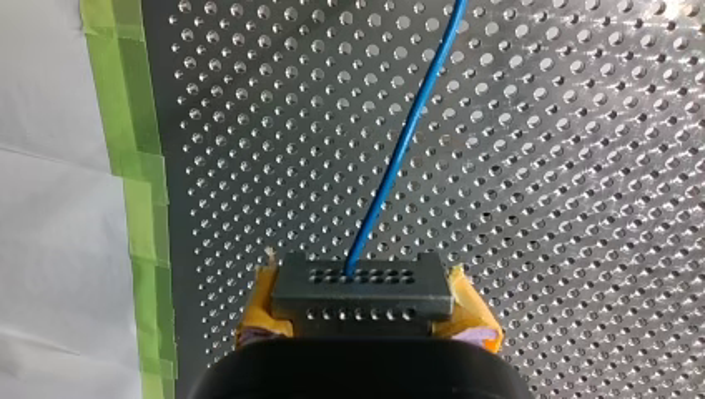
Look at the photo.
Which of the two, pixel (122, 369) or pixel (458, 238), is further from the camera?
pixel (122, 369)
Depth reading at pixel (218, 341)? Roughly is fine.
51 centimetres
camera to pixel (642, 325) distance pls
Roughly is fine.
42 centimetres
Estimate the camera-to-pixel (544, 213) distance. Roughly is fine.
39 centimetres
